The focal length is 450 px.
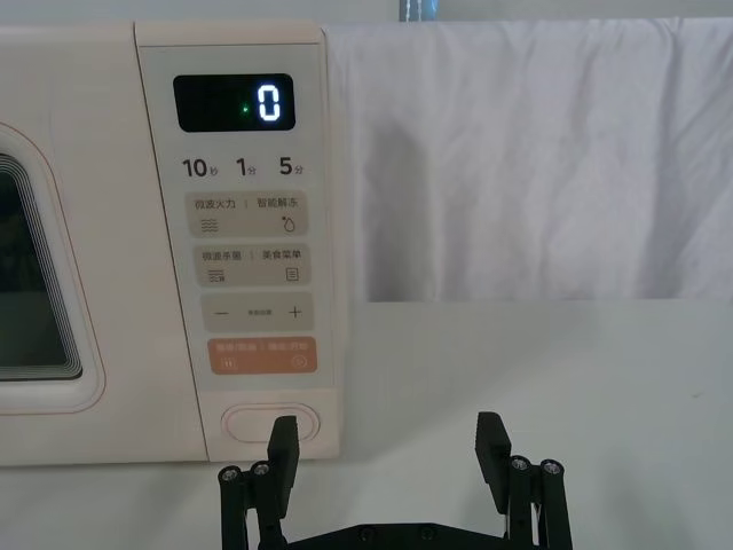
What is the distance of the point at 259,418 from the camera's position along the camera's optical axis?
26.4 cm

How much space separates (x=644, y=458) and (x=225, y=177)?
312 mm

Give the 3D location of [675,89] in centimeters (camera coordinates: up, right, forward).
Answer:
(21.2, 35.0, 50.4)

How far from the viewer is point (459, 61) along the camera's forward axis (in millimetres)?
504

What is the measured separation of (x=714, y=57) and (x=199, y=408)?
61.8 centimetres

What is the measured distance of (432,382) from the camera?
0.375 m

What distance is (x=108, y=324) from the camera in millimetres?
241

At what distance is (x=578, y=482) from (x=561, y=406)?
76 millimetres

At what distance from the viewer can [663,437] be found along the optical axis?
1.029 feet

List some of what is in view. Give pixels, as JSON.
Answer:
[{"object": "wide cream pill-shaped button", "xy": [268, 422]}]

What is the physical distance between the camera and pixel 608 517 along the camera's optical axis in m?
0.255

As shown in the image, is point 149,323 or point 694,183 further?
point 694,183

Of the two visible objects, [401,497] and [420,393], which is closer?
[401,497]

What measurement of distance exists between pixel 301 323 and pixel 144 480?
148 mm

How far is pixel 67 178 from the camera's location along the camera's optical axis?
0.212 m

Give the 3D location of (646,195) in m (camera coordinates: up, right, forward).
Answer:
(0.101, 0.346, 0.550)

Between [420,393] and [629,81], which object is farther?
[629,81]

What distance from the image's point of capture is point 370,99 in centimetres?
52.2
